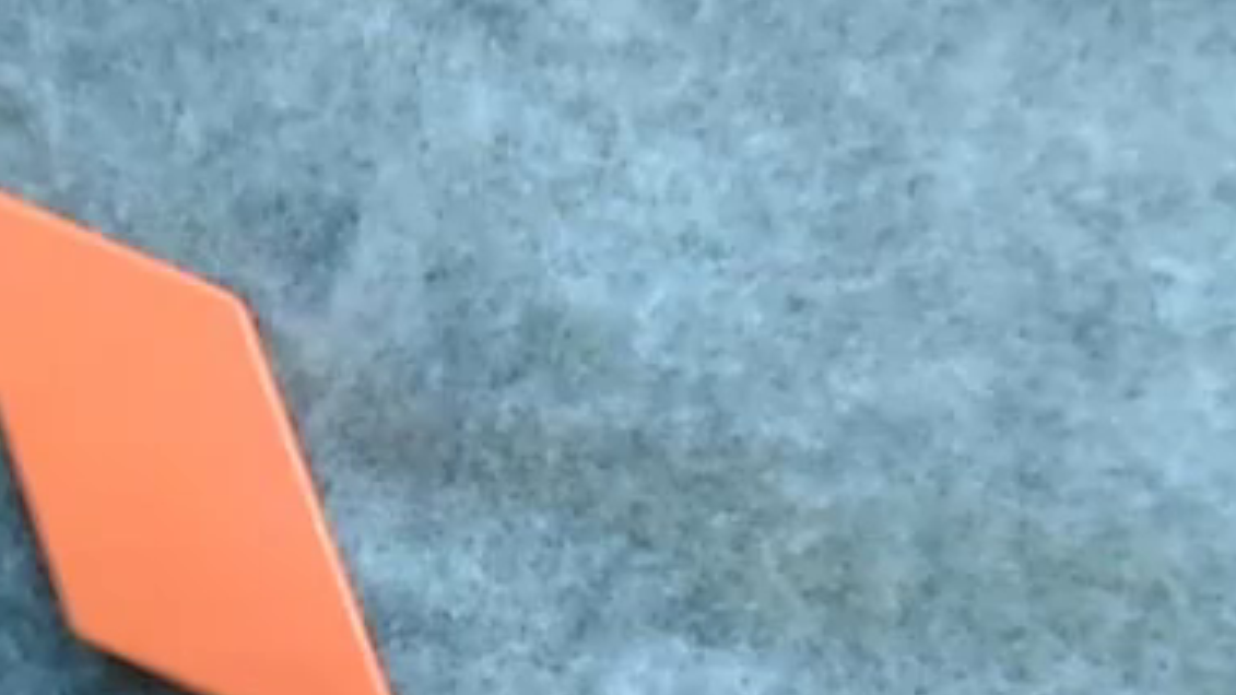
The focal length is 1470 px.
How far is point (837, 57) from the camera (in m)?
0.162
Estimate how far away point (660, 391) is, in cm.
15.1
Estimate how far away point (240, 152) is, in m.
0.153
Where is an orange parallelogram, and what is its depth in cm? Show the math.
Position in the image: (191, 558)
Edges: (26, 500), (284, 404)
Span in pixels = √((284 - 26)² + (500 - 404)²) = 275 px
Actual span ≈ 2.5 cm
Depth = focal length × actual span / span in pixels = 1470 × 2.5 / 275 = 13.4 cm
